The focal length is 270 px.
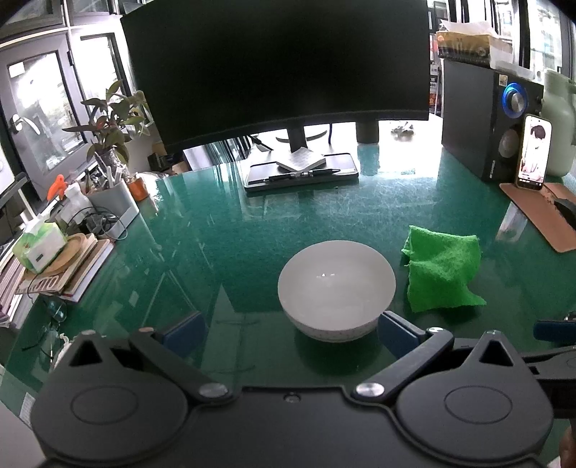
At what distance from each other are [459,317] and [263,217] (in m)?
0.329

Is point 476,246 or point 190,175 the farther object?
point 190,175

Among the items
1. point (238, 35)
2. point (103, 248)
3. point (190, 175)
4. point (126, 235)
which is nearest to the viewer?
point (238, 35)

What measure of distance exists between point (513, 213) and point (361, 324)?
1.262ft

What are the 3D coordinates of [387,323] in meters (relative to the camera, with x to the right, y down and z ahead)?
(0.048, 0.038, 0.127)

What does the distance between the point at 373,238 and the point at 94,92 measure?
1663 mm

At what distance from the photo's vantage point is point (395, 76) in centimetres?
37.6

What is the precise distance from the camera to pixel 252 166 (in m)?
0.573

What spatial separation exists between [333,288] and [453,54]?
1.826 feet

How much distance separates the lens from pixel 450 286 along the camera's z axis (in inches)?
9.87

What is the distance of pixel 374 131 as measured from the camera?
2.336 ft

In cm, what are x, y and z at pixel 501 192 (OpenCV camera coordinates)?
(41.0, -11.0, 39.9)

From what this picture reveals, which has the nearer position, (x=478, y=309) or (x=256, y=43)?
(x=478, y=309)

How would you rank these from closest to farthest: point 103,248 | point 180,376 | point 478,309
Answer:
point 180,376, point 478,309, point 103,248

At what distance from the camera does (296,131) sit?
543mm

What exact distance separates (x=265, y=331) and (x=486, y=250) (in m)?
0.321

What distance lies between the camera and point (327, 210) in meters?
0.427

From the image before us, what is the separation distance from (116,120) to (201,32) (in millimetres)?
392

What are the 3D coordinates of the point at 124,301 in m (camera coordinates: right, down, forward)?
(-0.259, 0.081, 0.347)

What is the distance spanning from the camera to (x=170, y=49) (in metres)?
0.338

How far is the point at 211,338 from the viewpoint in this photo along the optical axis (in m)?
0.286

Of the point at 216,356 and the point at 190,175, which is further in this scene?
the point at 190,175

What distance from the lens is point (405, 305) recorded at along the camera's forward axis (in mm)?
278
